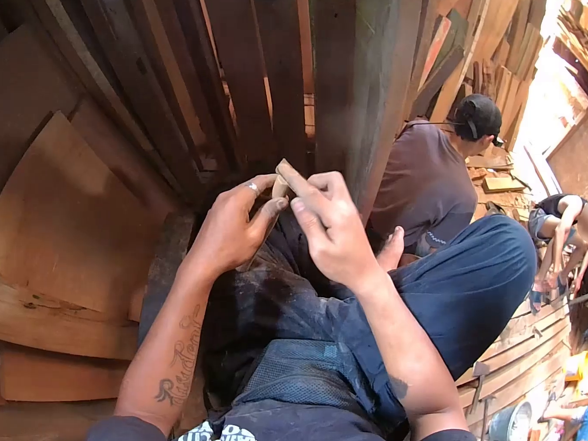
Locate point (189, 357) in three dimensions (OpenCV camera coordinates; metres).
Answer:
(-0.122, 0.165, 0.273)

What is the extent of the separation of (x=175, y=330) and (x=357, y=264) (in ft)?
0.72

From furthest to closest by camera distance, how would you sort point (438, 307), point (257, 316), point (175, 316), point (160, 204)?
point (160, 204) → point (257, 316) → point (438, 307) → point (175, 316)

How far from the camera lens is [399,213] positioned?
86.3 centimetres

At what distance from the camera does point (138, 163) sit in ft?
2.17

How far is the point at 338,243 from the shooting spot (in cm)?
29.7

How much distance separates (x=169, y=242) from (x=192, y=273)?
147 mm

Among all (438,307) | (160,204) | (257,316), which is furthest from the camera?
(160,204)

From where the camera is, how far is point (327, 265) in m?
0.30

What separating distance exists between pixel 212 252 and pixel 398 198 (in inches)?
29.03

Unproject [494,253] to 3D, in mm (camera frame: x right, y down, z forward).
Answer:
(249, 36, 261)

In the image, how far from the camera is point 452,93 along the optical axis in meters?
1.44

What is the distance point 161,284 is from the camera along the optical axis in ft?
1.13

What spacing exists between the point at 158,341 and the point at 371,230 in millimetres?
830

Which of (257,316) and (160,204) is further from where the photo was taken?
(160,204)

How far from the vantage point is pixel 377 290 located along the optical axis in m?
0.29

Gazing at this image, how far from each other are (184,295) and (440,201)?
32.09 inches

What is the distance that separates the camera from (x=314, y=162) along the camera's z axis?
1.09m

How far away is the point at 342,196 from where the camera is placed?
32.3 cm

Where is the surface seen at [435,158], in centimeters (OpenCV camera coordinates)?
(47.4, -20.9, 78.9)

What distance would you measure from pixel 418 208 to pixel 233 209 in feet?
2.36

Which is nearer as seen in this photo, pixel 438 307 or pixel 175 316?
pixel 175 316
